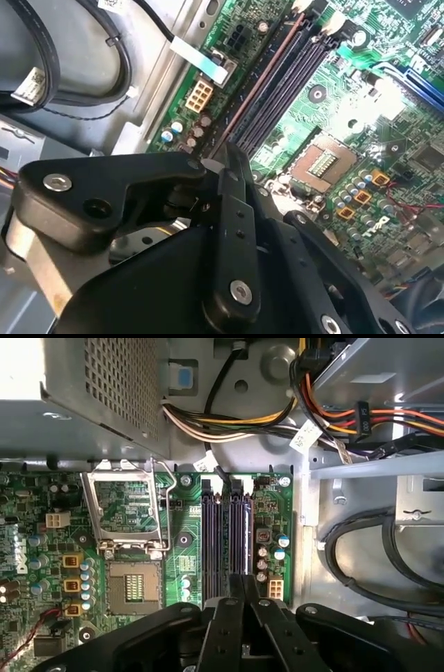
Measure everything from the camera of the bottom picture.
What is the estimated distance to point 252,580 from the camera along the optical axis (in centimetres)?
15.3

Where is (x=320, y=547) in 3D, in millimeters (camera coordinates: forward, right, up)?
(221, 79, -32)

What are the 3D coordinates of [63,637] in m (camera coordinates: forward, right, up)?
(0.209, -0.122, -0.099)

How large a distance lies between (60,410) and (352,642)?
11.0cm

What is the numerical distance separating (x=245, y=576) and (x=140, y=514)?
9.2 centimetres

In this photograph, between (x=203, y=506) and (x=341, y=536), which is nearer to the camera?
(x=203, y=506)

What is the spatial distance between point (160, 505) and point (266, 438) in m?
0.094

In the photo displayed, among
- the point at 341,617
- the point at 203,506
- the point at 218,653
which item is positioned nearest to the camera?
the point at 218,653

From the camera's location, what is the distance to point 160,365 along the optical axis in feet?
0.567

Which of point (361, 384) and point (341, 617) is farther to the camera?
point (361, 384)

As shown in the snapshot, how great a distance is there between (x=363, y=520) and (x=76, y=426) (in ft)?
0.657

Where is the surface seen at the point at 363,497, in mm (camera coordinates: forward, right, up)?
(216, 112, 9)

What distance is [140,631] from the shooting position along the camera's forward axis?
93mm

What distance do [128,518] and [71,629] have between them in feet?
0.320

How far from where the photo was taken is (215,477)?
0.621 feet

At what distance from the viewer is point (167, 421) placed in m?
0.200

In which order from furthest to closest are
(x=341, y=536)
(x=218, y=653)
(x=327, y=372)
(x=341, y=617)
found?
(x=341, y=536) → (x=327, y=372) → (x=341, y=617) → (x=218, y=653)

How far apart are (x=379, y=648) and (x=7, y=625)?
25.0cm

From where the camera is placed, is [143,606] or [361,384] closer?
[361,384]

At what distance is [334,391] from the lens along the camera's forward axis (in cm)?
16.1

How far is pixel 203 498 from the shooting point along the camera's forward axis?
0.188 meters

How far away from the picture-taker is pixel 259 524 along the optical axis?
0.203m

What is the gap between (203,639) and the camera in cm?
10.7
